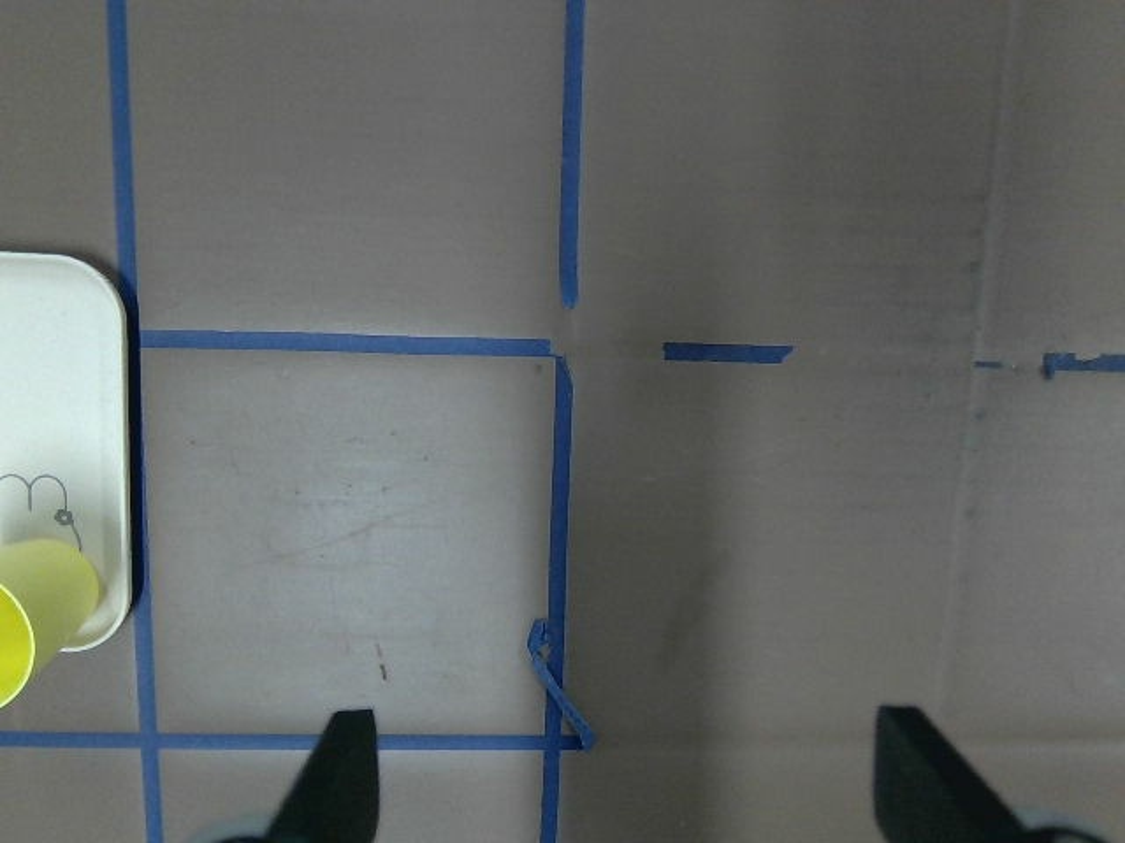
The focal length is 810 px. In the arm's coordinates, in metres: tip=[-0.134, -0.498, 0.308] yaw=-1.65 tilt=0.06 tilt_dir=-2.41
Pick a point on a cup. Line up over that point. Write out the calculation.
Cup: at (48, 583)
Where the gripper would land: (566, 446)
Offset right in the picture: about -0.267 m
Offset up in the picture: about -0.057 m
Picture right, in the arm's axes = (cos(yaw), sin(yaw)) = (cos(-1.65), sin(-1.65)) = (-0.079, -0.997)
Picture up, in the arm's axes = (-sin(yaw), cos(yaw)) = (0.997, -0.079)
Move = offset right * picture right + offset up * picture up = -0.267 * (-0.079, -0.997) + (-0.057) * (0.997, -0.079) = (-0.036, 0.271) m
Goal = tip + move = (-0.134, -0.498) + (-0.036, 0.271) = (-0.170, -0.227) m
Distance to move = sqrt((-0.036)^2 + 0.271^2) = 0.273 m
Lined up before the move (within 0.02 m)? 0.273 >= 0.02, so no
